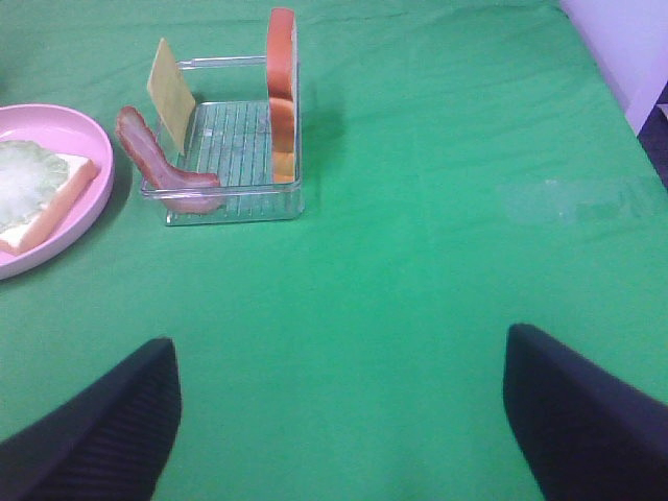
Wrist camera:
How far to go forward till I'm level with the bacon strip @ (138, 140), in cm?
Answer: It's 32.6 cm.
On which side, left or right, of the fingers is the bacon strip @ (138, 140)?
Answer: Left for the bacon strip @ (138, 140).
